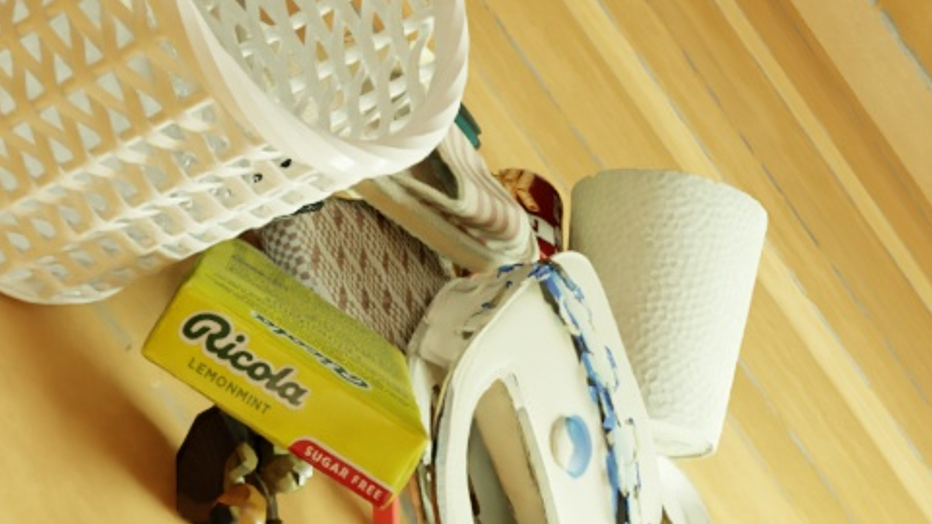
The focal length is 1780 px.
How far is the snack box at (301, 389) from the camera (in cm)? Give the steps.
Opposite edges: (177, 289), (423, 454)
Actual span ≈ 13.4 cm
Span in the image = √((423 - 177)² + (454 - 289)²) = 296 px
Depth = focal length × actual span / span in the image = 1780 × 13.4 / 296 = 80.6 cm
